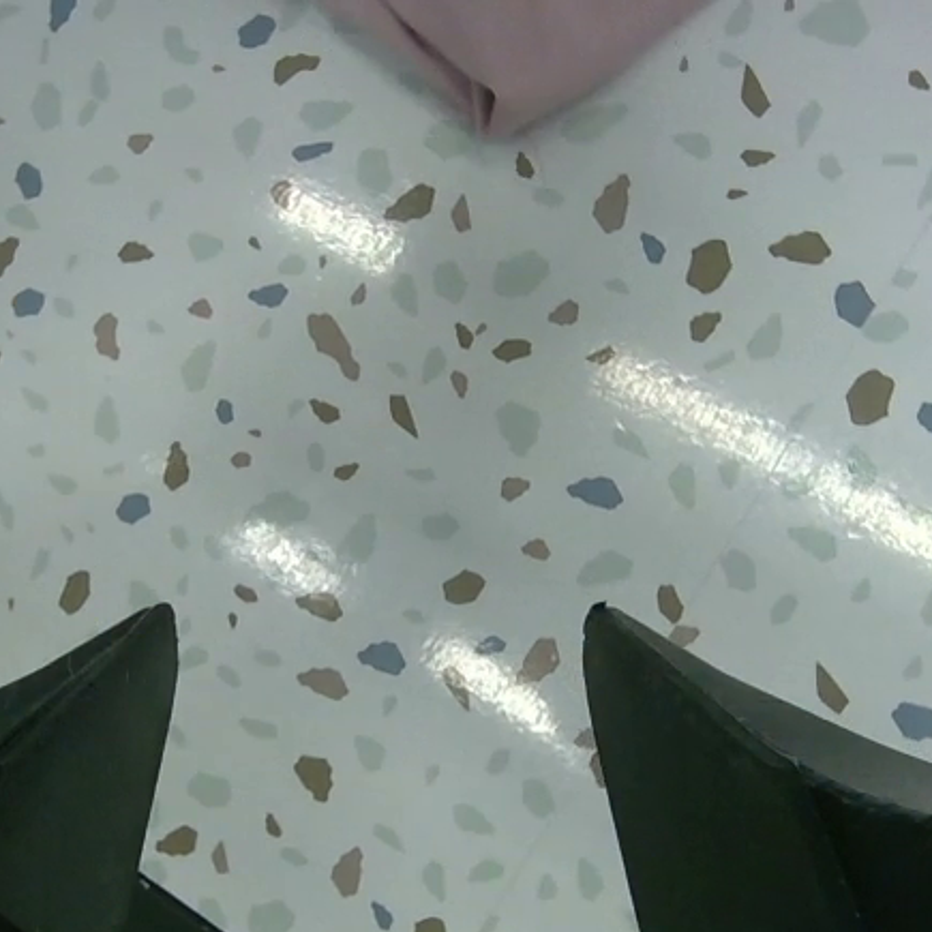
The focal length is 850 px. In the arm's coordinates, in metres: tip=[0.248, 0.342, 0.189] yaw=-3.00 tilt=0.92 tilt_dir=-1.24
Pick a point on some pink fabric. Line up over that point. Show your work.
Pink fabric: at (508, 58)
Where the gripper would land: (493, 582)
Error right in the picture ≈ 0.009 m
Error up in the picture ≈ 0.192 m
Picture right, in the arm's axes = (cos(yaw), sin(yaw)) = (cos(-3.00), sin(-3.00)) = (-0.990, -0.141)
Picture up, in the arm's axes = (-sin(yaw), cos(yaw)) = (0.141, -0.990)
Move = error right × picture right + error up × picture up = 0.009 × (-0.990, -0.141) + 0.192 × (0.141, -0.990) = (0.018, -0.191) m
Target = tip + move = (0.248, 0.342) + (0.018, -0.191) = (0.266, 0.151) m
Distance to move = √(0.018² + (-0.191)²) = 0.192 m
Lined up before the move (within 0.02 m)? 0.192 ≥ 0.02, so no
